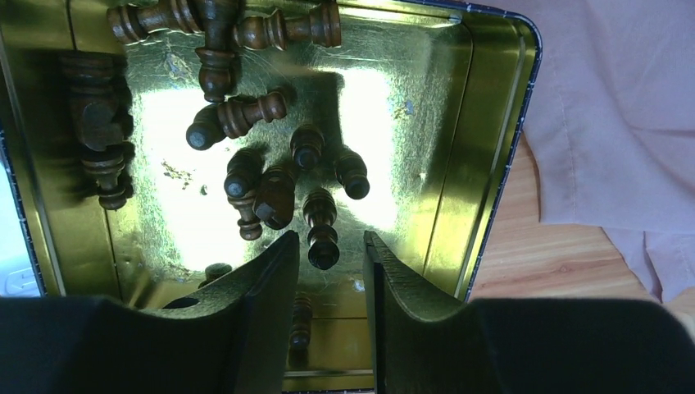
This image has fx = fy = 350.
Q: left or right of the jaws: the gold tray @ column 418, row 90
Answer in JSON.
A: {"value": "right"}
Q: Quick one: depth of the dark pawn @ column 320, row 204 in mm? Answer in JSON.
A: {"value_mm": 173}
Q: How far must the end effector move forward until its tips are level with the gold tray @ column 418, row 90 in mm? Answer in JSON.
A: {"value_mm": 63}
